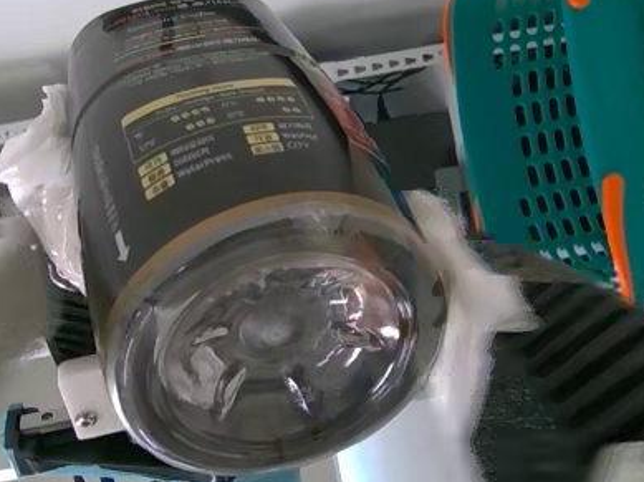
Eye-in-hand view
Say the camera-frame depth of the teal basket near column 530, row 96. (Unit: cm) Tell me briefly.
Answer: It's roughly 73.8 centimeters from the lens.
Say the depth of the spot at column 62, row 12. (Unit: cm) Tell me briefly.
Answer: It's roughly 86.7 centimeters from the lens.
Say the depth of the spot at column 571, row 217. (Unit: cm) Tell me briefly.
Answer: It's roughly 72.6 centimeters from the lens.
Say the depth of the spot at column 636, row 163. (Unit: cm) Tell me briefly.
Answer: It's roughly 49.1 centimeters from the lens.
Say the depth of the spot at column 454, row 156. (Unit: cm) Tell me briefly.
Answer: It's roughly 118.3 centimeters from the lens.
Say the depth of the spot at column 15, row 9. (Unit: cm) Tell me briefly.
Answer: It's roughly 82.0 centimeters from the lens.
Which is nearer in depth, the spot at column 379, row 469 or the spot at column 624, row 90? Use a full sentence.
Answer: The spot at column 624, row 90 is closer to the camera.
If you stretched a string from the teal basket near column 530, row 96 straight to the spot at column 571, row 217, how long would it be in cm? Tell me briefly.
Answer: Around 14.0 centimeters, point to point.
